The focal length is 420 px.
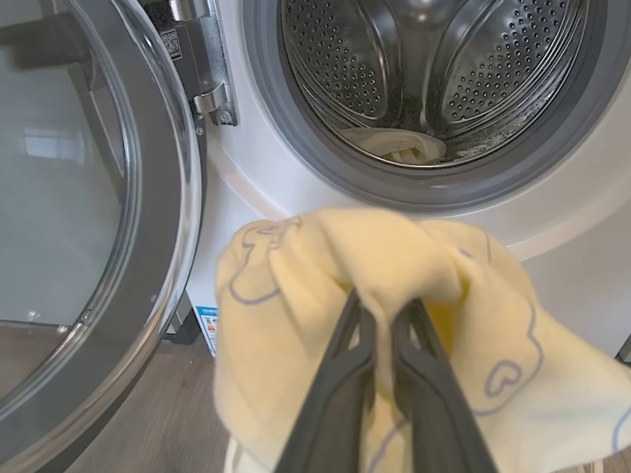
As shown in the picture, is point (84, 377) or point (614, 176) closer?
point (84, 377)

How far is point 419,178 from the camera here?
1.495 ft

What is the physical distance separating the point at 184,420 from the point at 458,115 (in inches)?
22.66

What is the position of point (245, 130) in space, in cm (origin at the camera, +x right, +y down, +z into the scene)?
(-6.9, -10.7, 44.0)

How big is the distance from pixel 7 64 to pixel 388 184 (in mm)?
321

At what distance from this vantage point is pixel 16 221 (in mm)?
301

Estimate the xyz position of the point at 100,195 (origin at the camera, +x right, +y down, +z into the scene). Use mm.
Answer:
(-153, -29, 326)

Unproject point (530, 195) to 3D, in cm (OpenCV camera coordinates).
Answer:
(23.0, -4.4, 41.9)

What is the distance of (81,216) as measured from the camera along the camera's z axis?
0.324 m

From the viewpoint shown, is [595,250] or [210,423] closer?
[595,250]

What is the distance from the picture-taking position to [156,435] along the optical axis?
2.090ft

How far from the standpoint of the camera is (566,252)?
16.90 inches

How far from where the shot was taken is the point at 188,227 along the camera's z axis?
0.957 ft

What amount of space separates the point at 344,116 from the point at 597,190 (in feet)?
0.917

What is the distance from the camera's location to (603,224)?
15.61 inches

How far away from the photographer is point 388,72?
42.4cm

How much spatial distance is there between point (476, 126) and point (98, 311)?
38.5cm

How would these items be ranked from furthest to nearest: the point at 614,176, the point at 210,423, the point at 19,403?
1. the point at 210,423
2. the point at 614,176
3. the point at 19,403

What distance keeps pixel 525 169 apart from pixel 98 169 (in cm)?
37.4

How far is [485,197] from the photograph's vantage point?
0.430 meters

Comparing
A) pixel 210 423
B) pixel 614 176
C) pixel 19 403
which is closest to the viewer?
pixel 19 403

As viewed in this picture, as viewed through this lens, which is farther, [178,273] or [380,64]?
[380,64]

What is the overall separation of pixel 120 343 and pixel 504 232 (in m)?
0.385
